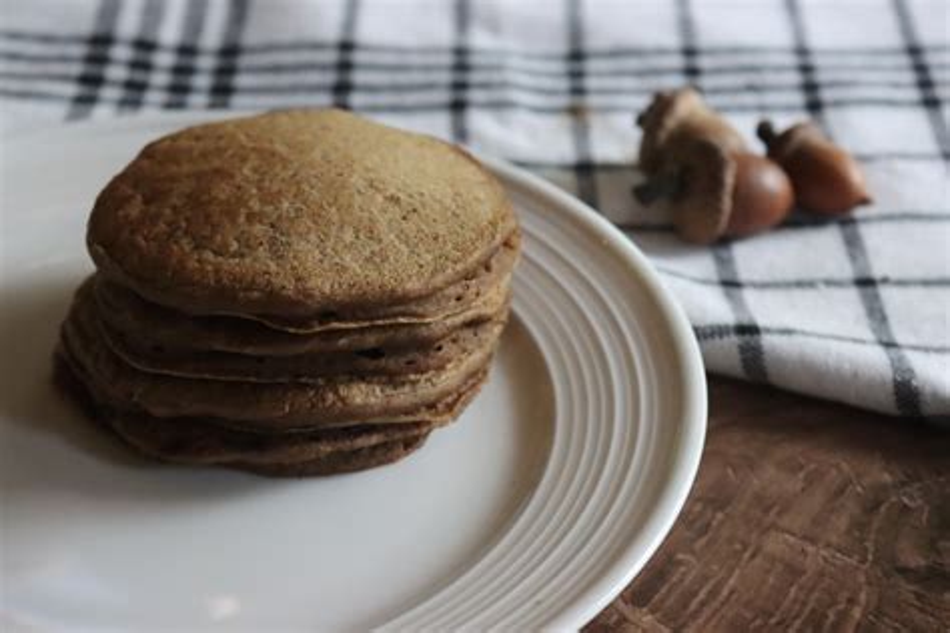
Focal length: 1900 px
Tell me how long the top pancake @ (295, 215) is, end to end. 8.0 cm
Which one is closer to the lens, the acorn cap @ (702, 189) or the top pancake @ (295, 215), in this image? The top pancake
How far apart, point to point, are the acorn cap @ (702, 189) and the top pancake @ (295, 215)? 13.7 cm
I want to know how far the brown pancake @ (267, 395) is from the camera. 35.7 cm
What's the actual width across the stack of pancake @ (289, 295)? 9.0 cm
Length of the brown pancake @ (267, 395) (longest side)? 7.8 cm
